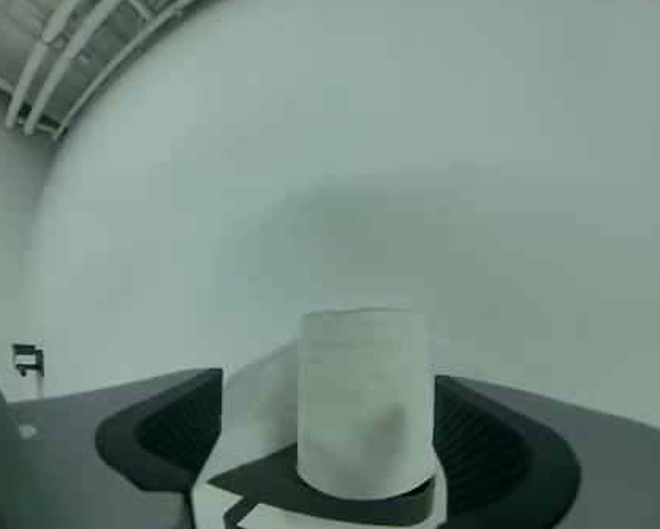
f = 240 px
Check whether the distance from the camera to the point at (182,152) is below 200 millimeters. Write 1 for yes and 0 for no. 0
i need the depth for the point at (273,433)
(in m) About 0.210 meters.
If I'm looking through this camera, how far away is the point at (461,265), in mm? About 192 millimeters.
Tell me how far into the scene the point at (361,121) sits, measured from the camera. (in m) About 0.254 meters.
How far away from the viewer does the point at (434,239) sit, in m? About 0.203 meters.
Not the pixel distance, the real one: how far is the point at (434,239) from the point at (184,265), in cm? About 30.3 centimeters.
